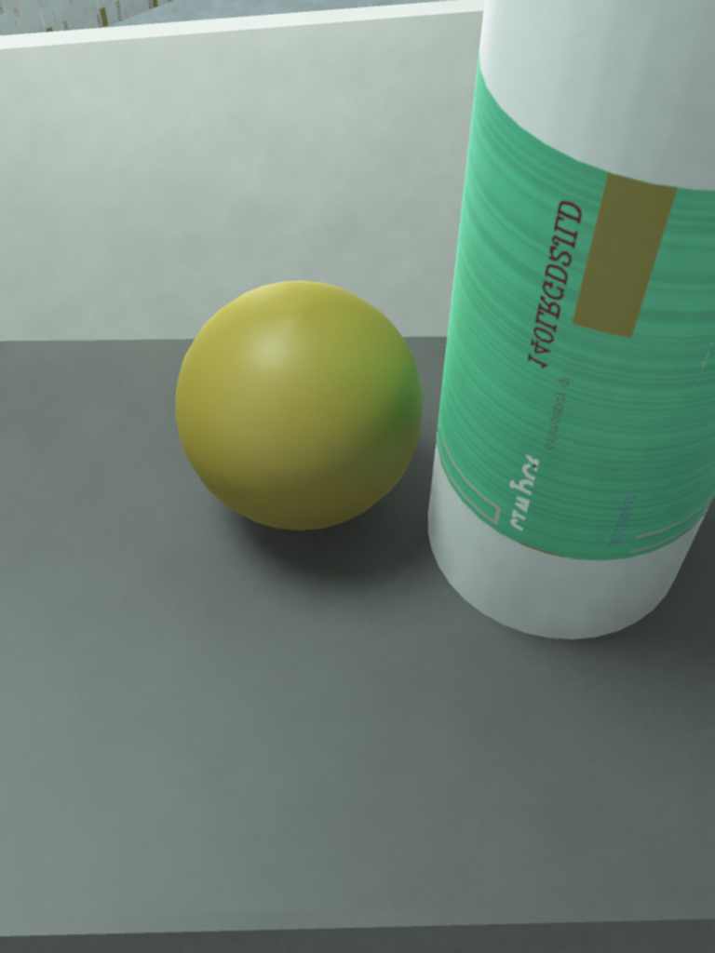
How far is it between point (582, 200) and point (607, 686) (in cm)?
14.8

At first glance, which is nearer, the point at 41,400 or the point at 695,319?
the point at 695,319

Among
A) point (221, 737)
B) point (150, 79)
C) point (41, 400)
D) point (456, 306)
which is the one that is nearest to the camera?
point (456, 306)

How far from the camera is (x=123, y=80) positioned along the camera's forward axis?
0.847 meters

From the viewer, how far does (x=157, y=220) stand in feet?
3.152

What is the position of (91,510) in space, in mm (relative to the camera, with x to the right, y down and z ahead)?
(-81, 10, 311)

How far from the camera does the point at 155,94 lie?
86.2cm

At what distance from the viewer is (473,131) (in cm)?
20.0

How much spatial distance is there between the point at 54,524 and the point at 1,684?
0.053 m

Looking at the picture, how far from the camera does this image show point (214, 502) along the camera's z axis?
31.4 cm

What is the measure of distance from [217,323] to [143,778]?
0.120m

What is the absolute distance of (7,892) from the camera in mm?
242

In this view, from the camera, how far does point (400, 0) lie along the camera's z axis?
10.490 ft

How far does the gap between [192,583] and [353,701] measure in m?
0.060

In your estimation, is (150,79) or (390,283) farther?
(390,283)

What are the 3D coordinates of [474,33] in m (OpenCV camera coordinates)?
(0.100, -0.378, 0.868)

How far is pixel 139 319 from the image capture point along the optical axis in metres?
1.052

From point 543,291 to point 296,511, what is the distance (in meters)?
0.102

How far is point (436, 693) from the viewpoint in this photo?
275 millimetres

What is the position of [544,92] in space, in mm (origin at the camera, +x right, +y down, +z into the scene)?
(31, -64, 170)

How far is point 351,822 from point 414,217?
2.737 ft

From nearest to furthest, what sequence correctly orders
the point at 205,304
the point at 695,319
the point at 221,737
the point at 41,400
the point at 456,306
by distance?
the point at 695,319, the point at 456,306, the point at 221,737, the point at 41,400, the point at 205,304
